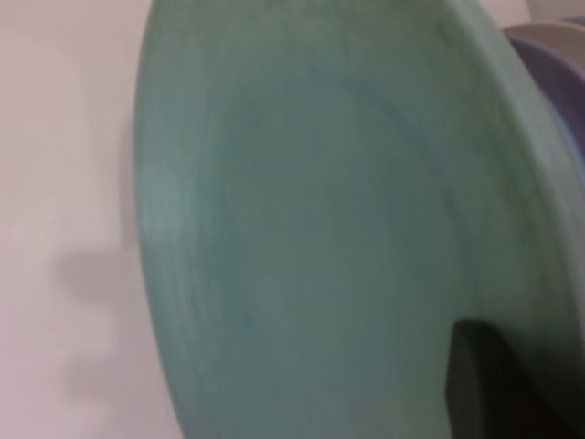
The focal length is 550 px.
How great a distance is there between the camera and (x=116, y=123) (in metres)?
0.365

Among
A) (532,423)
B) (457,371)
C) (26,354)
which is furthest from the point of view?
(26,354)

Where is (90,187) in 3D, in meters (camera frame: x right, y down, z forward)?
(-0.126, -0.024, 0.357)

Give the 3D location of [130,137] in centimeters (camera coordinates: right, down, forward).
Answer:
(-10.4, -5.7, 36.8)

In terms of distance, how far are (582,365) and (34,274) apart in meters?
0.319

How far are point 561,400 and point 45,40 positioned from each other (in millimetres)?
353

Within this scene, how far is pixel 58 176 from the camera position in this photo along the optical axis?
350 millimetres

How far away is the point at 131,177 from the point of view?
1.200ft

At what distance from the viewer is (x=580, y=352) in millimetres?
97

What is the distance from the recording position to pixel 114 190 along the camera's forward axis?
0.362 metres

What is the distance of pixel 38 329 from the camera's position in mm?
341

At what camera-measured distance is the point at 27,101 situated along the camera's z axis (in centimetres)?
34.6

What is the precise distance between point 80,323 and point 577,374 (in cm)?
31.2

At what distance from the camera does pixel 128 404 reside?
358 millimetres

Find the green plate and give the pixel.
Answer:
[320, 230]

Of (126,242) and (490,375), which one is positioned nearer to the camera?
(490,375)

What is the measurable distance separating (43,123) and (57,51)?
0.155 feet

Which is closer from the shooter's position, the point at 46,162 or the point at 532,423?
the point at 532,423
